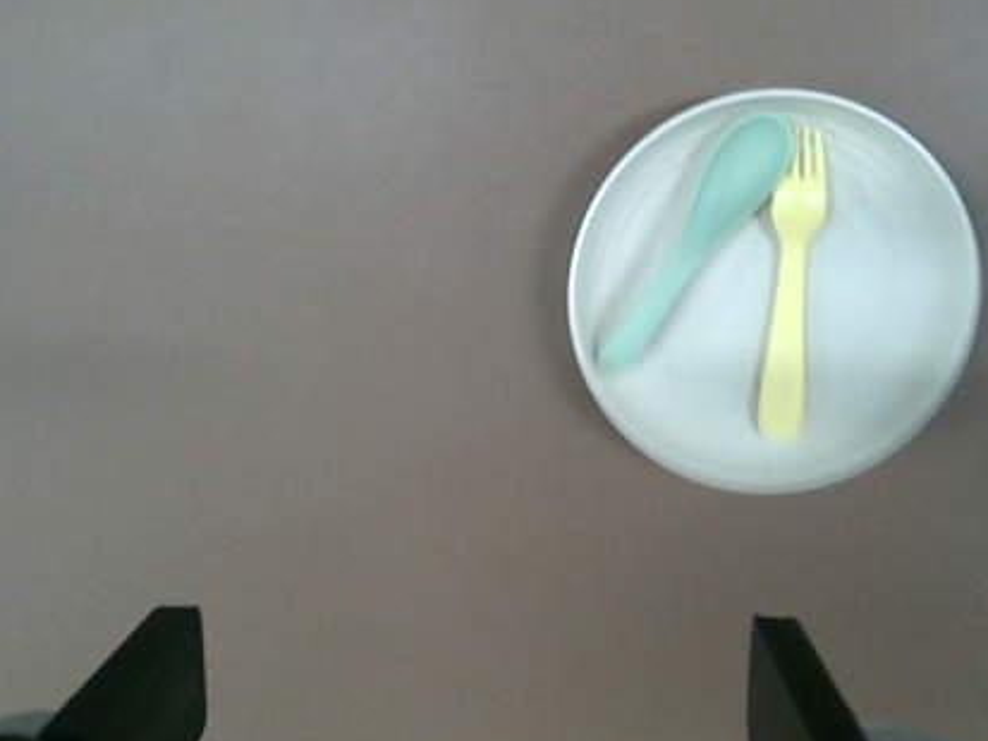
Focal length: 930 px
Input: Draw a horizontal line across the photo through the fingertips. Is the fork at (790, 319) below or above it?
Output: The fork at (790, 319) appears above the fingertips in the photo.
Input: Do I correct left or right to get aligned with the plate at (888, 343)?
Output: Confirmed: right.
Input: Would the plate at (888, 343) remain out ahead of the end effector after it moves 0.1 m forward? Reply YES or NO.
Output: YES
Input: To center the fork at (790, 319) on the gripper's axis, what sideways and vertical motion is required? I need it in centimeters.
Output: You'd move 13.6 cm to the right and 3.5 cm up.
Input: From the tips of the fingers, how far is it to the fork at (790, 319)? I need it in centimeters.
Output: Close to 33.0 cm.
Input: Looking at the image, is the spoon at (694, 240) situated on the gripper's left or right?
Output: I'd say right.
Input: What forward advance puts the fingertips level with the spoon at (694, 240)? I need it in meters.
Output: It's 0.289 m.
